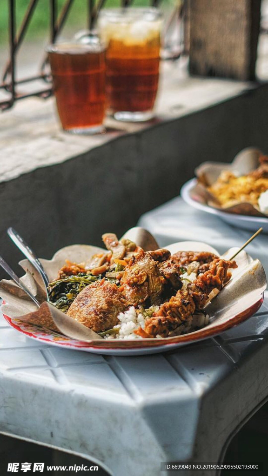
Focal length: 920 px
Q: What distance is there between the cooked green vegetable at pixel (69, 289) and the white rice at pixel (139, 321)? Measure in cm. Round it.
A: Straight line: 9 cm.
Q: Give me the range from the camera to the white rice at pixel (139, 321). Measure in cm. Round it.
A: It's roughly 75 cm from the lens.
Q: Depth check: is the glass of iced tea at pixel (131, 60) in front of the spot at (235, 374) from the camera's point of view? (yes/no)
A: No.
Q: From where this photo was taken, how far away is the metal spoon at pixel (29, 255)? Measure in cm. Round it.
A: It's 84 cm away.
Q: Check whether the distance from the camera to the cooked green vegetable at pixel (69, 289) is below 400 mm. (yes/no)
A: No.
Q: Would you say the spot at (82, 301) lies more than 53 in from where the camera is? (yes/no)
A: No.
